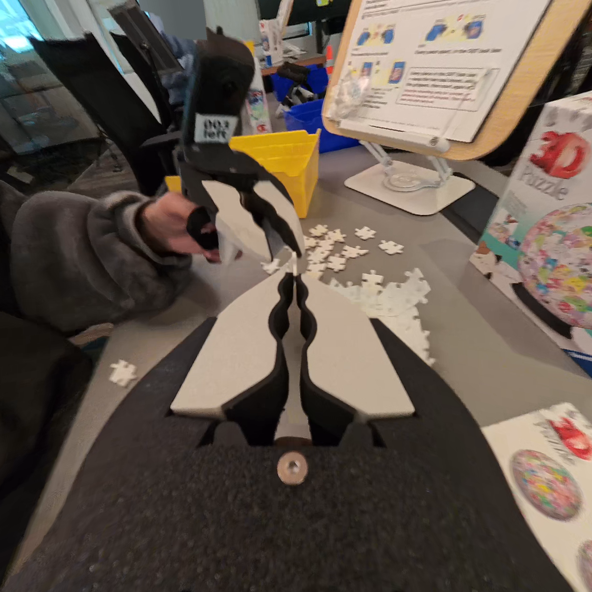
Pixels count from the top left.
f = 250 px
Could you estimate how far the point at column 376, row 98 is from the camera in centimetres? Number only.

42.2

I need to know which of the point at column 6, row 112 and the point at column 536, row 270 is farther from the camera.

point at column 6, row 112

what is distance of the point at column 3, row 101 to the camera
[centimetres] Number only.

288.4

